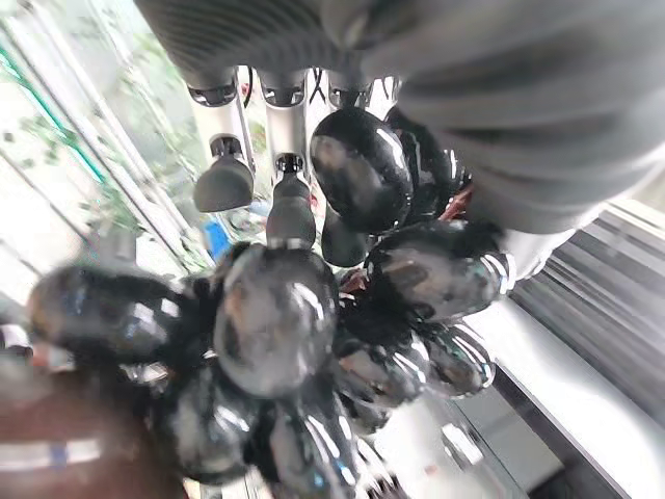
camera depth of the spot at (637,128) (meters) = 0.05
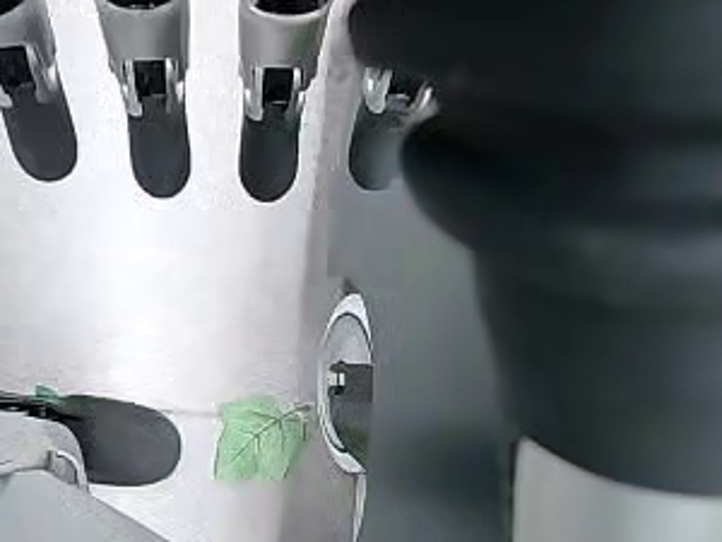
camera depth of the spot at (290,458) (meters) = 0.65
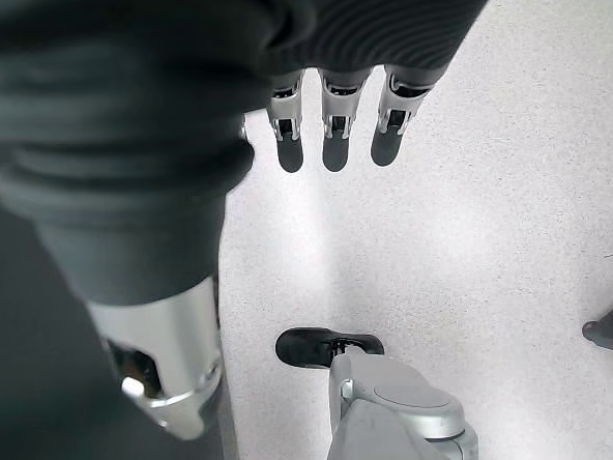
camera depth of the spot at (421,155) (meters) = 0.60
